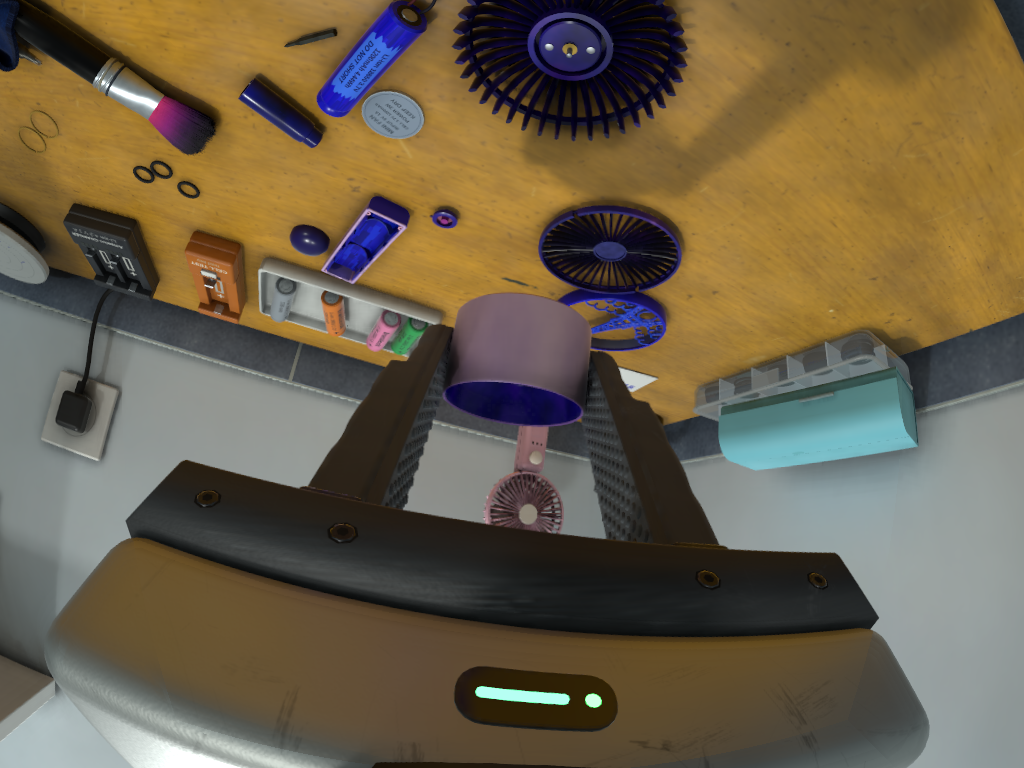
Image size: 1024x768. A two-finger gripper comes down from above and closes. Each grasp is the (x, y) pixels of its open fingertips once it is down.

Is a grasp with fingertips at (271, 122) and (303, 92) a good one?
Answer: Yes

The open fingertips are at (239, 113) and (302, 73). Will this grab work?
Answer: Yes

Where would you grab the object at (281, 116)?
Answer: [[233, 62], [340, 150]]

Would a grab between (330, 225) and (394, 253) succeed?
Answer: Yes

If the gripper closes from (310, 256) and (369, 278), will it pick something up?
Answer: No

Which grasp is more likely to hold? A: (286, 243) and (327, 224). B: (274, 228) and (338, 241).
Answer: A

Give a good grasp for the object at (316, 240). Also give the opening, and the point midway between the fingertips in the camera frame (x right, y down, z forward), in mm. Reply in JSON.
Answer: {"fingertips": [[283, 250], [333, 218]], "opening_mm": 71, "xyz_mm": [-144, -105, 319]}

